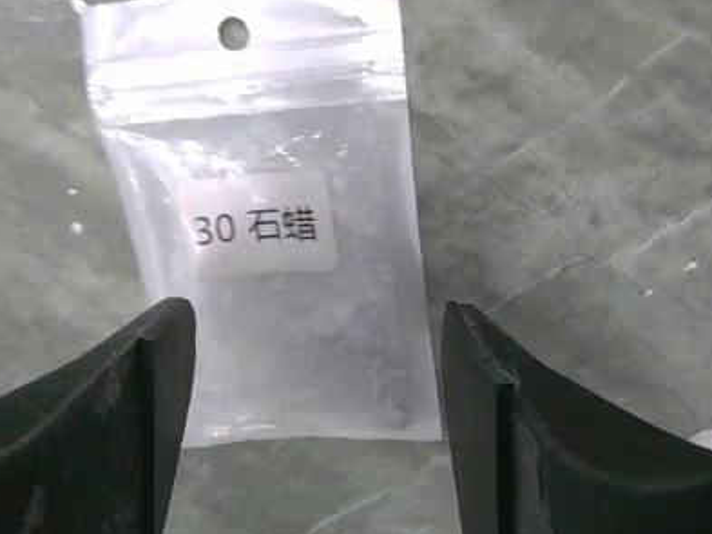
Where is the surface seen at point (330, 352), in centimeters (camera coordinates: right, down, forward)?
(-0.5, 1.8, 16.5)

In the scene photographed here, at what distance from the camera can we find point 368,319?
0.529 feet

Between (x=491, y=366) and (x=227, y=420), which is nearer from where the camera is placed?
(x=491, y=366)

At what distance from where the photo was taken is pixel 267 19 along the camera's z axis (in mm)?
137

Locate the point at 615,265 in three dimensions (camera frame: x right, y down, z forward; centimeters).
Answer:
(5.0, 0.0, 15.1)

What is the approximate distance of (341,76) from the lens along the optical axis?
5.53 inches

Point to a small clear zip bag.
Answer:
[278, 225]

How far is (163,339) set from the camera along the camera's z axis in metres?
0.137

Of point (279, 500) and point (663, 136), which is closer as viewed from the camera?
point (663, 136)

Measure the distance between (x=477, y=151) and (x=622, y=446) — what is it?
3.02 inches

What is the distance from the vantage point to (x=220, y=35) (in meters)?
0.139

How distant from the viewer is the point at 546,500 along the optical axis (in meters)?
0.082

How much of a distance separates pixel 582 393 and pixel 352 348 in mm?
71

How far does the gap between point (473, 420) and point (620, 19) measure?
7.3 cm

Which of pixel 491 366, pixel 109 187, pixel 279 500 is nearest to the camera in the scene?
pixel 491 366

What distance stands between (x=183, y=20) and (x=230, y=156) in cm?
2.6

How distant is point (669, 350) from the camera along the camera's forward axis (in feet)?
0.517

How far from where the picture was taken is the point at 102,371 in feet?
0.350
